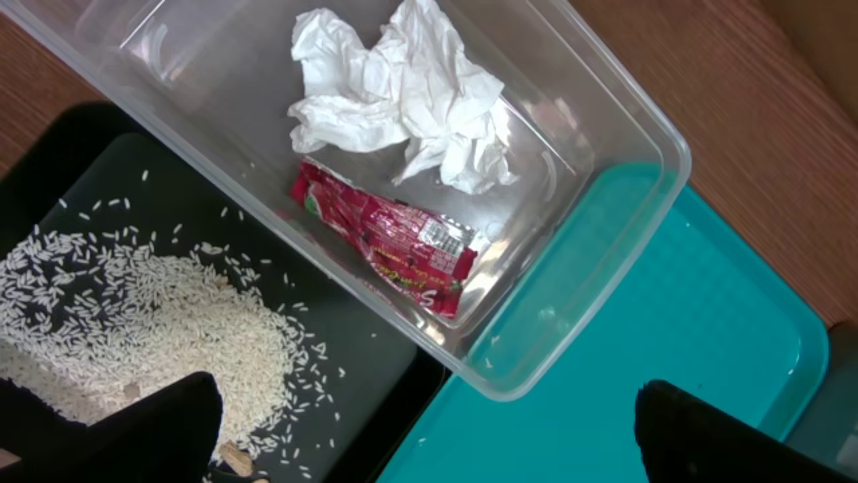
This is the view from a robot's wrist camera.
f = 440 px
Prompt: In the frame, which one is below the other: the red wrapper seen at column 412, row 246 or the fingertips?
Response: The fingertips.

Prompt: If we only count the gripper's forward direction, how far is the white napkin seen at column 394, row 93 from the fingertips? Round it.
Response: 20 cm.

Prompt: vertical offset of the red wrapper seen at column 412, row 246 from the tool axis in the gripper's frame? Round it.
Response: Down by 6 cm.

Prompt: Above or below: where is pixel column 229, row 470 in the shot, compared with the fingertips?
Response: Below.

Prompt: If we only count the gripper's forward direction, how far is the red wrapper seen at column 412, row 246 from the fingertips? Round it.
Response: 20 cm.

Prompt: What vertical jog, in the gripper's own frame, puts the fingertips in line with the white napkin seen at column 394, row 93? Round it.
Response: Up by 4 cm.

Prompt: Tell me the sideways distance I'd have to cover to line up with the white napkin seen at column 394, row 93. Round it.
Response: Left by 2 cm.

